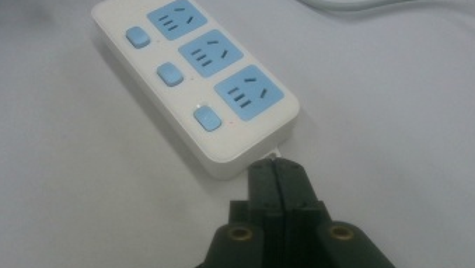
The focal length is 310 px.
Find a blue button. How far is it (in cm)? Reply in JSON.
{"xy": [206, 117], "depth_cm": 18.7}
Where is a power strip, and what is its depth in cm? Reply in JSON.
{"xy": [229, 108], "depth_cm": 19.0}
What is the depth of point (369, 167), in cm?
21.0
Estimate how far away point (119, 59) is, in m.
0.221
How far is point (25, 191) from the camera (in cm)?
19.2
